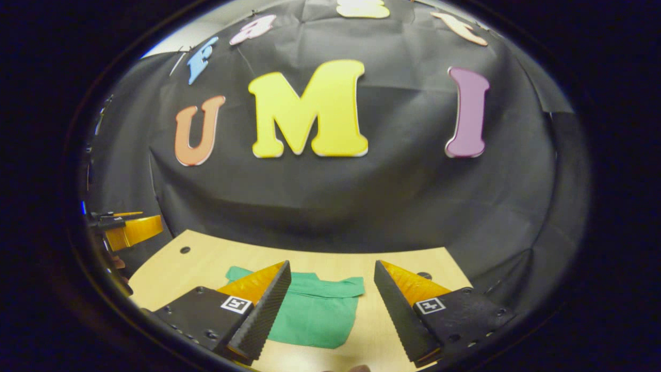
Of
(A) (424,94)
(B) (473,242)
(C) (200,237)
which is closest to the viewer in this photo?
(A) (424,94)

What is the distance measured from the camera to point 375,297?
1.072 ft

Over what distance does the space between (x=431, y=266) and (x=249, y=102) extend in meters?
0.818

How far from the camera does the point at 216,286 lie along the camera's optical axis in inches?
12.37

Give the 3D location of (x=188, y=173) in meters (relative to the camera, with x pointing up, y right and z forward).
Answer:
(0.066, -0.594, 0.529)

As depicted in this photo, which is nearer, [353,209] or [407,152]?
[407,152]

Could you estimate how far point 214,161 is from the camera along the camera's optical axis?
500mm

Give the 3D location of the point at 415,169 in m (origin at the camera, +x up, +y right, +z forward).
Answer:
(0.053, 0.227, 0.419)

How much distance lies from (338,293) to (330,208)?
0.899 ft

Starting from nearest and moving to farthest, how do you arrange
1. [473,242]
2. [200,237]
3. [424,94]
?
[424,94], [473,242], [200,237]

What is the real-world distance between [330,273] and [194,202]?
0.654 metres

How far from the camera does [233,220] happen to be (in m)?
0.568

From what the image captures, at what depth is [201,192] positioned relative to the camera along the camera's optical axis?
0.548m

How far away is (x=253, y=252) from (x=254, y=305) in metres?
0.533

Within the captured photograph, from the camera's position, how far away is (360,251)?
0.540 metres

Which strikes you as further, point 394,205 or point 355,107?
point 394,205

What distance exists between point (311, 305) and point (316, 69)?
2.268 ft

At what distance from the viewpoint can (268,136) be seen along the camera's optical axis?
1.487 ft

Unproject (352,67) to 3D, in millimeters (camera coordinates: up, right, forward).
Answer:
(369, 57, 357)

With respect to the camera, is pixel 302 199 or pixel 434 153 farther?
pixel 302 199

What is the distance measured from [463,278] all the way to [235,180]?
808 millimetres

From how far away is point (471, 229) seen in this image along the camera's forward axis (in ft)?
1.438

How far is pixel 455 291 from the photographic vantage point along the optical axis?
0.195 ft
